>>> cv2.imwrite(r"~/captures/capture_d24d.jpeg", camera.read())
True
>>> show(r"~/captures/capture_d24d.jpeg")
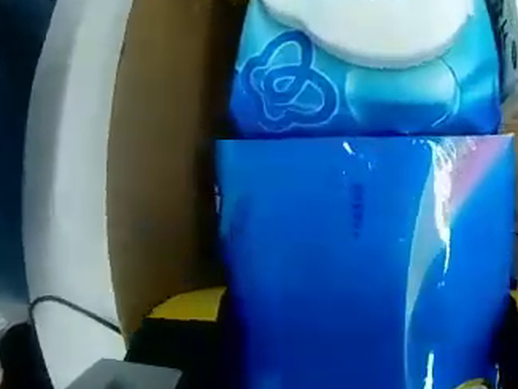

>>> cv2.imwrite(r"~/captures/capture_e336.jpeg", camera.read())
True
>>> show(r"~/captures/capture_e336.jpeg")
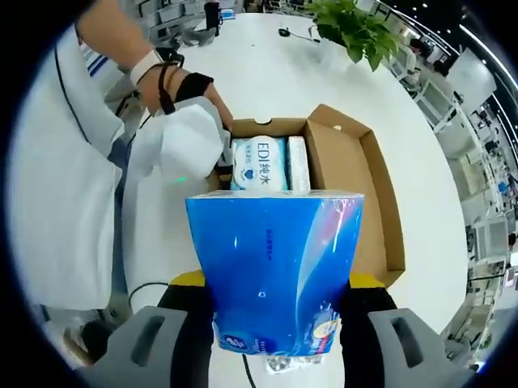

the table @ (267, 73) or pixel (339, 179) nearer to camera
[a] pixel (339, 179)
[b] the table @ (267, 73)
a
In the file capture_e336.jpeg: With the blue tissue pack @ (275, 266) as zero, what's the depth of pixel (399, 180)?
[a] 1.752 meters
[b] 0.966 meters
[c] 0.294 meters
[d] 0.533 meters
c
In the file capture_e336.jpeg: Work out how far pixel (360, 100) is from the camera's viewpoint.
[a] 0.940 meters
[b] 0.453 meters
b
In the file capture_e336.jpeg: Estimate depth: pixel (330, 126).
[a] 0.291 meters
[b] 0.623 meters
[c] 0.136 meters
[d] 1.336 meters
a
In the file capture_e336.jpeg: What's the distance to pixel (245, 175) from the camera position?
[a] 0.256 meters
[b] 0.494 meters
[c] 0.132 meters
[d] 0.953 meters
a
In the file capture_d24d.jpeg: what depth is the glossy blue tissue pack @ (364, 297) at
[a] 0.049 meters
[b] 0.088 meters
b
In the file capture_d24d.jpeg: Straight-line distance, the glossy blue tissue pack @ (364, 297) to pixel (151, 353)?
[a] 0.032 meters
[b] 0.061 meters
b
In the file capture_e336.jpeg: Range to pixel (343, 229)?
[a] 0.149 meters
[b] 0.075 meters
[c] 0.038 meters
b
